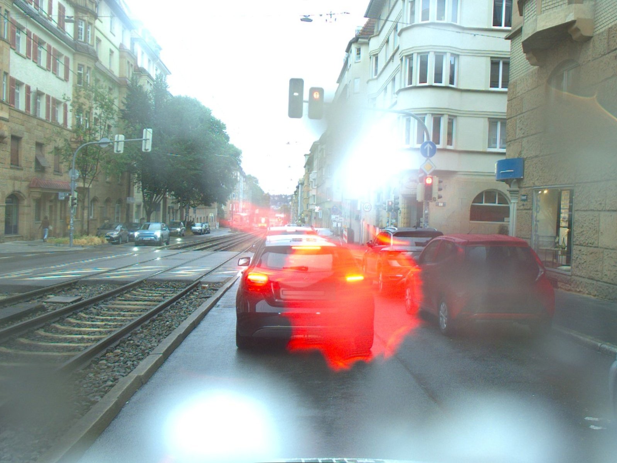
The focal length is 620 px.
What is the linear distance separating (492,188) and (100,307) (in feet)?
89.0

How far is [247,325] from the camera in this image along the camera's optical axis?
7498 mm

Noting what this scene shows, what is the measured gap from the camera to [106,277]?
16.6m

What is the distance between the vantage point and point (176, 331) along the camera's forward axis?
8.80 metres

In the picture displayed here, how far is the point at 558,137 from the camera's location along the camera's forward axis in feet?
52.3

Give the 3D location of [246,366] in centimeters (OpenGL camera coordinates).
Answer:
(-73, -154, -744)

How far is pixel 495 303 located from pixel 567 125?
863 cm

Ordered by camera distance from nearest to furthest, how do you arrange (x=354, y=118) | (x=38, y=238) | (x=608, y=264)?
(x=608, y=264) < (x=38, y=238) < (x=354, y=118)

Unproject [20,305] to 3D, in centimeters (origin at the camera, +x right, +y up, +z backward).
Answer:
(-560, -136, -1203)

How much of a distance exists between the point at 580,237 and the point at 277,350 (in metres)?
9.83

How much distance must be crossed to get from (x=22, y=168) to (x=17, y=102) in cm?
389

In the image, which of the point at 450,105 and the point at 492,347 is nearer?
the point at 492,347

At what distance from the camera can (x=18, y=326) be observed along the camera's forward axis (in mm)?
8744

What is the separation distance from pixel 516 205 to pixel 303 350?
42.1 feet

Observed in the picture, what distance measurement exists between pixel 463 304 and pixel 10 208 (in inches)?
1450

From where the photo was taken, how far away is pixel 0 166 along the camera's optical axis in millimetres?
35053

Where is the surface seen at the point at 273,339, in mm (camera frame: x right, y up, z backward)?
(-415, -1239, -7495)

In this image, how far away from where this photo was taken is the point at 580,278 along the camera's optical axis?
1459 centimetres

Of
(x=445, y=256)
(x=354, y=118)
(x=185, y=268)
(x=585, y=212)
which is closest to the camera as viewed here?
(x=445, y=256)

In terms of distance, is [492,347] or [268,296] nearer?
[268,296]

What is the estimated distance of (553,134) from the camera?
16.3 meters

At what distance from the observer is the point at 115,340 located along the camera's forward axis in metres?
8.38

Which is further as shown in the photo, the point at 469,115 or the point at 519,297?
the point at 469,115
